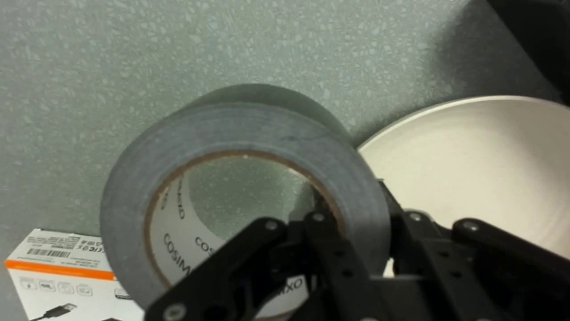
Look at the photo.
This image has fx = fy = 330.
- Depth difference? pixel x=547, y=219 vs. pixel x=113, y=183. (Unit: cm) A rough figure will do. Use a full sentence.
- The front-to-back separation from pixel x=113, y=183 back to pixel x=547, y=219 is 17 centimetres.
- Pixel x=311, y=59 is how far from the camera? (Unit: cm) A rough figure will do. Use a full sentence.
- Pixel x=311, y=59 is at a depth of 25 centimetres.
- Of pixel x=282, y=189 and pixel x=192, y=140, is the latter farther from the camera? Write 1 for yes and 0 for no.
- 0
